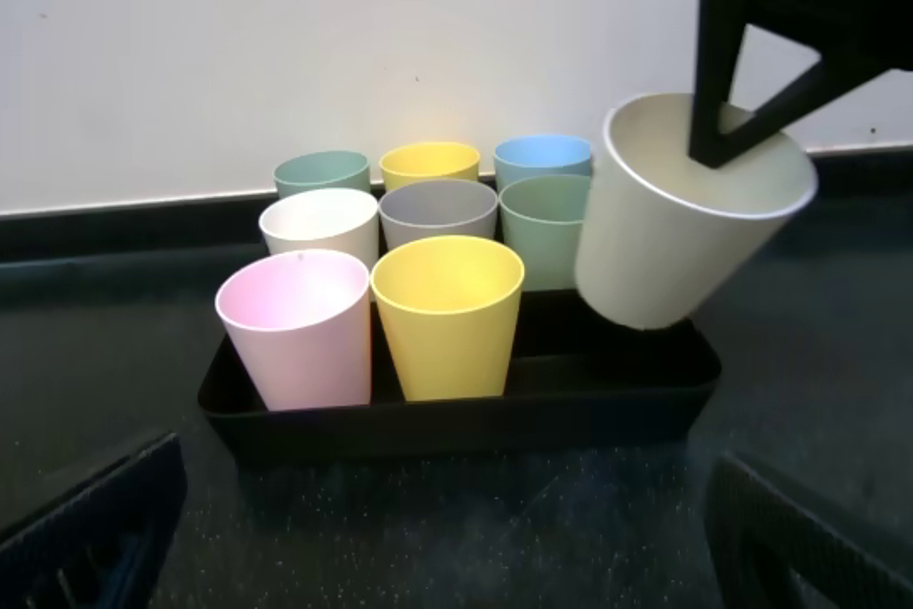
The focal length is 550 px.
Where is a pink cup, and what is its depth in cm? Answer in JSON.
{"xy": [289, 303], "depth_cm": 31.0}
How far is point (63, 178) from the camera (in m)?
0.503
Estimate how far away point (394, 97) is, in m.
0.473
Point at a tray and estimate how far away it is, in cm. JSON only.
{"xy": [599, 403], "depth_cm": 27.0}
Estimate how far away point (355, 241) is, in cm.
34.6
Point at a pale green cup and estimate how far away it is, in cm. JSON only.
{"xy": [541, 202], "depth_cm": 39.4}
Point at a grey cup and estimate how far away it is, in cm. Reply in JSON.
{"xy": [433, 208], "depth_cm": 38.8}
